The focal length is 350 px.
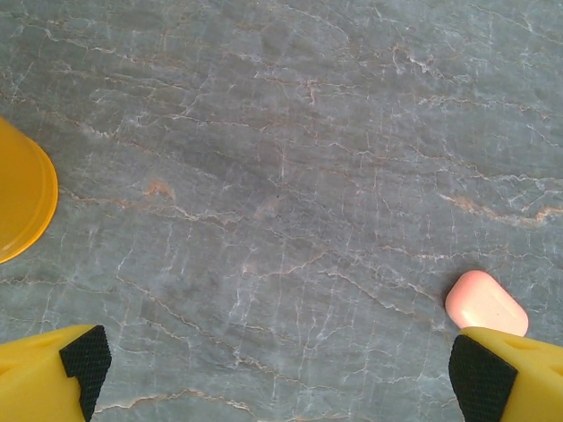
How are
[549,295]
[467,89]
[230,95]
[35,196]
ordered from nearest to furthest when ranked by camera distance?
[35,196]
[230,95]
[549,295]
[467,89]

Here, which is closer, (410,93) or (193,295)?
(193,295)

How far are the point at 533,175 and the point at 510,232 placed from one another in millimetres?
61

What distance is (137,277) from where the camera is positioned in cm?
22.4

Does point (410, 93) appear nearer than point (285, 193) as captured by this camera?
No

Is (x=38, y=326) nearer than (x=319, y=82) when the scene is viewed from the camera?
Yes

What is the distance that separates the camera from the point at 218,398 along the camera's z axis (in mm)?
220

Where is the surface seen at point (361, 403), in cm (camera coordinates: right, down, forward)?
(5.4, 13.2, 23.9)

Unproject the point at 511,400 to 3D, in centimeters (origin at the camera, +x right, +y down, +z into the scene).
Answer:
(4.6, 3.8, 7.1)

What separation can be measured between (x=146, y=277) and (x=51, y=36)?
184mm

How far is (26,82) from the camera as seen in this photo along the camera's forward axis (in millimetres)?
234

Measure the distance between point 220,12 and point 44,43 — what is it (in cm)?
13.0

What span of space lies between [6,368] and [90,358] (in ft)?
0.066

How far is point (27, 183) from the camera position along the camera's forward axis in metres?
0.189

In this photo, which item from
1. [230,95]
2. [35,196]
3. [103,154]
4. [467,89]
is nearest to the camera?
[35,196]

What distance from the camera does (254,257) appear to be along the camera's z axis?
24.4 centimetres

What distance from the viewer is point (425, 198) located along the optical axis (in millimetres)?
284

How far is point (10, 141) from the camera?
6.92 inches

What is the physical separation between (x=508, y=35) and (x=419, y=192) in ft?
0.651

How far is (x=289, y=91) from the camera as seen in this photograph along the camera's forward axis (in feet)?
0.906

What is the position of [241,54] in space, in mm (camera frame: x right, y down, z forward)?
(-31, -122, 274)

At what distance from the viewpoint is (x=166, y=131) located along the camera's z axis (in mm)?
248

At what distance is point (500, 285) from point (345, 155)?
0.163 metres
